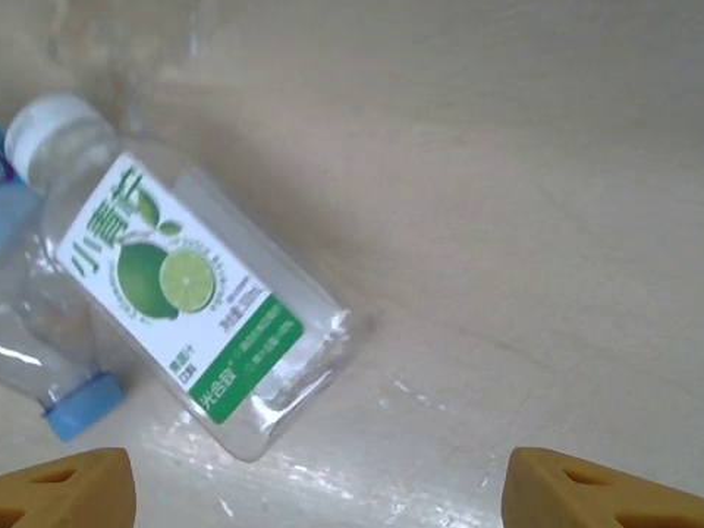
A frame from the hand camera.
Input: Give a pixel on the lime label, and its distance along the optical axis in cm.
Output: x=179, y=292, 20.4 centimeters
Input: Let me know the depth of the blue cap. Reply in plain English.
Output: It's 23.5 centimeters away.
Input: How far back from the lens is the surface at x=316, y=231? Reply in plain English.
Output: The camera is 23.5 centimeters from the surface at x=316, y=231.
